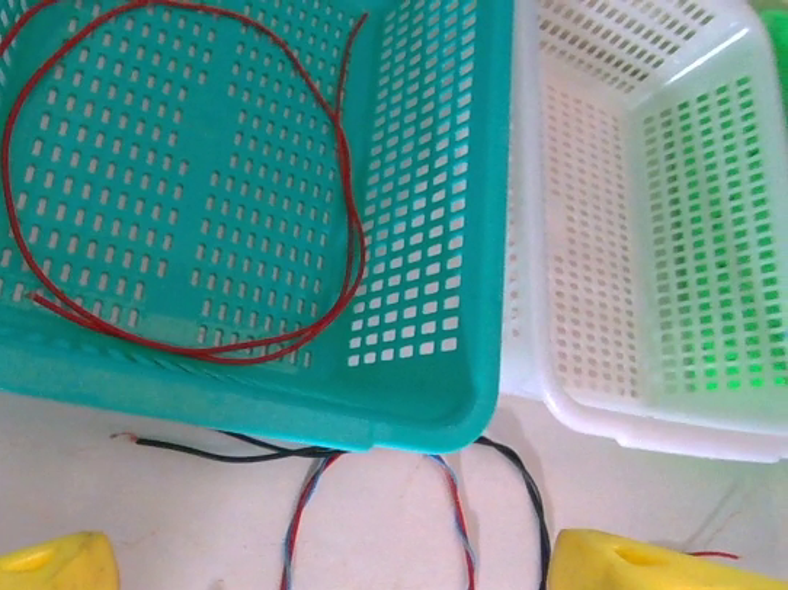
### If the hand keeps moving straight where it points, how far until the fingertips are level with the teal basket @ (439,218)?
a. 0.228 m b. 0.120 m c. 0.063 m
a. 0.228 m

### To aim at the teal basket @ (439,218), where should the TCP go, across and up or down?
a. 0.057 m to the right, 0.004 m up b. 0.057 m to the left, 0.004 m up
a. 0.057 m to the right, 0.004 m up

